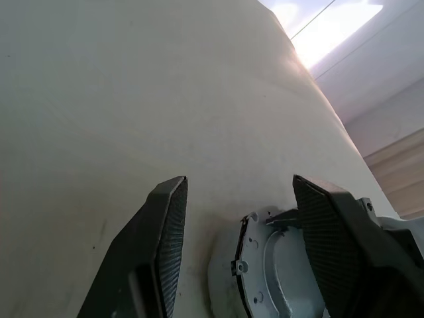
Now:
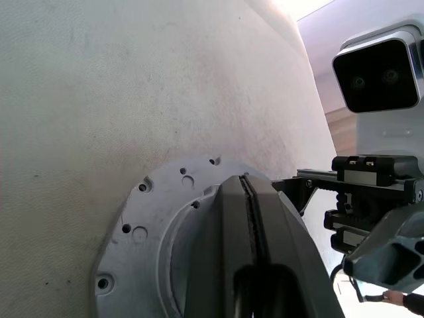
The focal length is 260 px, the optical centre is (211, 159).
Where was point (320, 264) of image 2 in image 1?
on the gripper
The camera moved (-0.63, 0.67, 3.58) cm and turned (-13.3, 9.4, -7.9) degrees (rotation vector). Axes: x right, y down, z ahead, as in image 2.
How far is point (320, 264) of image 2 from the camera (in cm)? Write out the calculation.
In image 1: it moves with the camera, so can't triangulate
Estimated depth ≈ 6.0 cm
